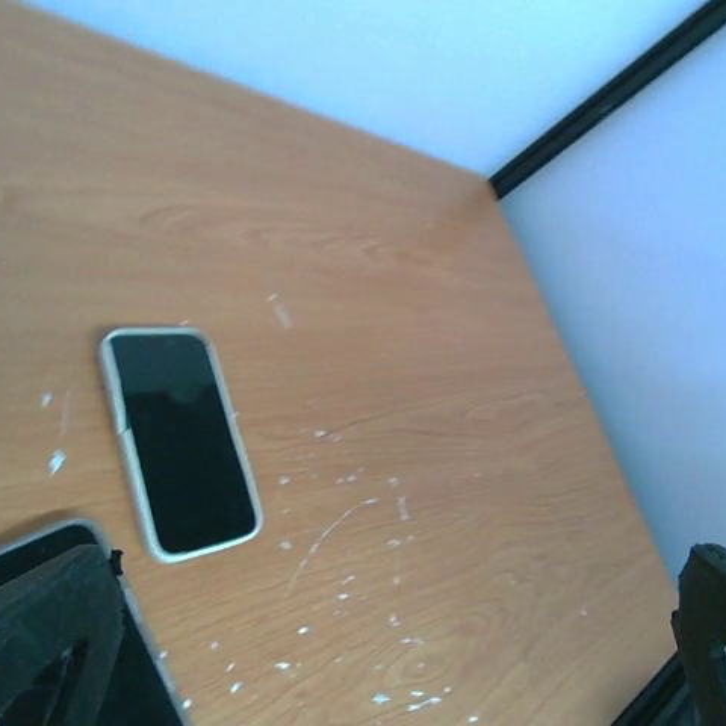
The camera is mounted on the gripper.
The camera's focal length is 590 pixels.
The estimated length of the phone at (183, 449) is 15 cm.
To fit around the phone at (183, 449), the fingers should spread 8 cm.
